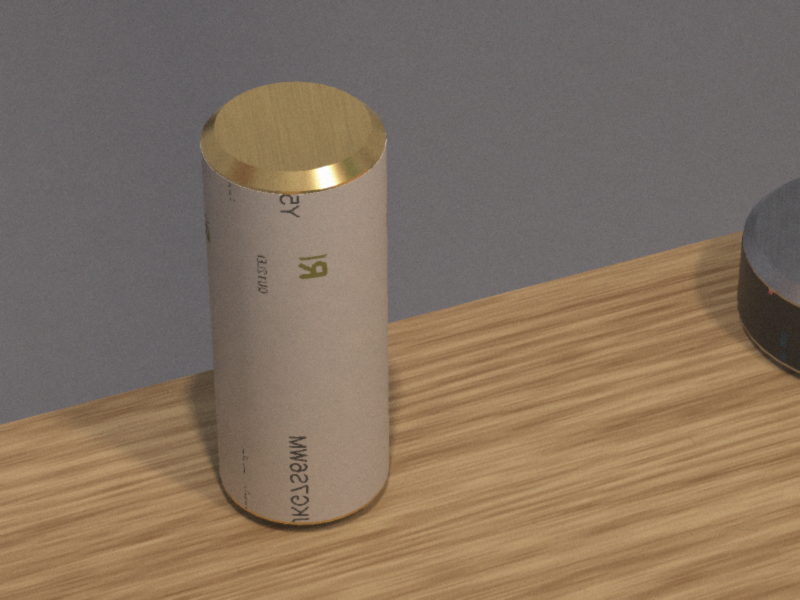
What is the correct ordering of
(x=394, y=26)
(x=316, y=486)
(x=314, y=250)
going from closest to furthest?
1. (x=314, y=250)
2. (x=316, y=486)
3. (x=394, y=26)

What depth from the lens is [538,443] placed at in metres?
0.892

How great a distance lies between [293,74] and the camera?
2.284 m

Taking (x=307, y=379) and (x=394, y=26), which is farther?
(x=394, y=26)

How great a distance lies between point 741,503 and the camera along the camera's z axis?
2.851 feet

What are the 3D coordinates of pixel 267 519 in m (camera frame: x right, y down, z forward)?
(-0.041, 0.067, 0.858)

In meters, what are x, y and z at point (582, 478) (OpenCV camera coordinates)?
(0.057, 0.056, 0.878)

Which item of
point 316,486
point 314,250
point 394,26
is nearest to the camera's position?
point 314,250

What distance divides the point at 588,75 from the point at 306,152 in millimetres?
1513

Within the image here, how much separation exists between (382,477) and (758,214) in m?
0.162

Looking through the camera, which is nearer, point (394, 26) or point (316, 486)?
point (316, 486)

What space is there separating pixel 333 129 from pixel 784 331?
0.192 meters

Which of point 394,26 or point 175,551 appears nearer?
point 175,551

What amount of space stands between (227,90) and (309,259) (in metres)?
1.486

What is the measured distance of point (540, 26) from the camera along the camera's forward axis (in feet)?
7.676

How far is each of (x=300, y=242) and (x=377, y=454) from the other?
95 millimetres

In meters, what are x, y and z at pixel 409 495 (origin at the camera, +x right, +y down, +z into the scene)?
(0.003, 0.061, 0.873)

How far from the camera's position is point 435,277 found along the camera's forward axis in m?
2.071

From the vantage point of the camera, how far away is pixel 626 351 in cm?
92.8

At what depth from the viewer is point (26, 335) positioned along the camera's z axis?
2.019 metres

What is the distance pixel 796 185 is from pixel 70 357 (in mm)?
1123

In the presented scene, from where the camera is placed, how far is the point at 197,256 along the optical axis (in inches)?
82.37

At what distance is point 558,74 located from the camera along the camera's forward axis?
7.490ft
